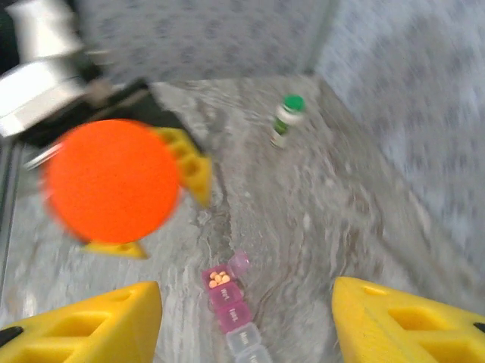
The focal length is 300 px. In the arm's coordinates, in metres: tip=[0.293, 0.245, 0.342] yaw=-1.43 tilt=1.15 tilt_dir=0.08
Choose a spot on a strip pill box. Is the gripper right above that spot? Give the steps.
Strip pill box: pixel (236, 312)
Going straight down, the gripper lands: below the image
Gap right in the image ~ 0.025 m
Gap up in the image ~ 0.085 m
Image right, in the arm's axes = (cos(yaw), sin(yaw)) = (cos(-1.43), sin(-1.43)) = (0.140, -0.990)
Image up, in the arm's axes = (-sin(yaw), cos(yaw)) = (0.990, 0.140)
Move = gap right * image right + gap up * image up = 0.025 * (0.140, -0.990) + 0.085 * (0.990, 0.140) = (0.088, -0.013) m
New position = tip + move = (0.293, 0.245) + (0.088, -0.013) = (0.381, 0.232) m
Distance to move = sqrt(0.088**2 + (-0.013)**2) = 0.089 m
Lined up (within 0.02 m)? 0.089 >= 0.02, so no
